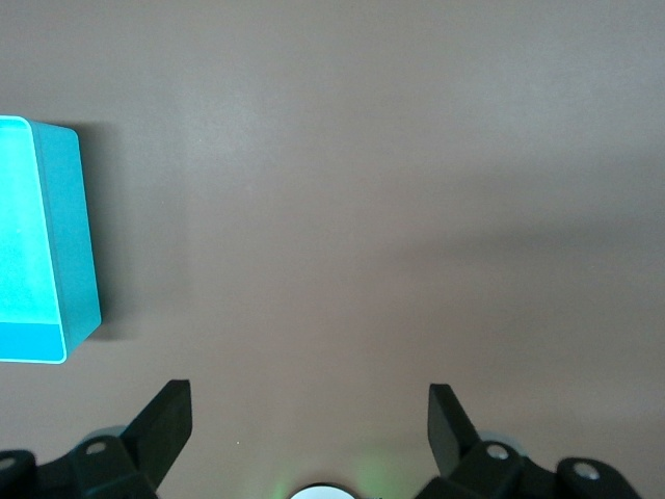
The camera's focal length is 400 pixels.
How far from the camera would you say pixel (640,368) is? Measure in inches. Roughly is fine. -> 25in
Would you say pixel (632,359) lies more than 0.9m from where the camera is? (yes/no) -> No
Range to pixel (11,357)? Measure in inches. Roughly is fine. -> 22in
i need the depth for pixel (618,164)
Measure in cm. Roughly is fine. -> 56cm
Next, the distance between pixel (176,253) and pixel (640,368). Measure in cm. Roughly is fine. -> 75cm
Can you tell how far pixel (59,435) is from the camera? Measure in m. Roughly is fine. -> 0.69m
